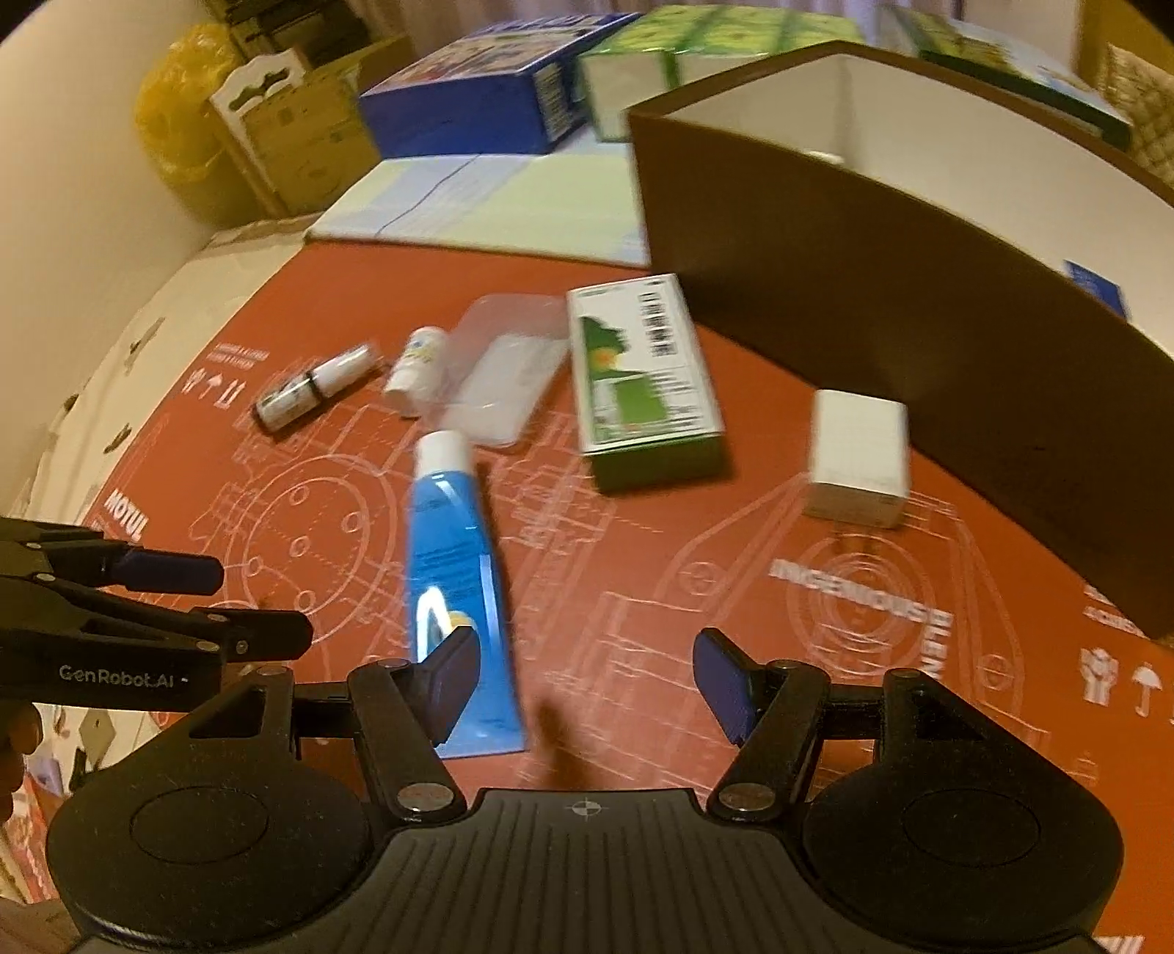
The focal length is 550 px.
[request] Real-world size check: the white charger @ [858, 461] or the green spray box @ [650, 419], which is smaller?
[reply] the white charger
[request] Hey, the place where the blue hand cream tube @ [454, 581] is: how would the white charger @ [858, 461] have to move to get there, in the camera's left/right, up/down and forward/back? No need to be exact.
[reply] left 16 cm; down 5 cm; forward 2 cm
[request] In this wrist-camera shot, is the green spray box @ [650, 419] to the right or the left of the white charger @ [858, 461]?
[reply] left
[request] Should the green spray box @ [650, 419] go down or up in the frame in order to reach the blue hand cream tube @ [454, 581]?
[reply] down
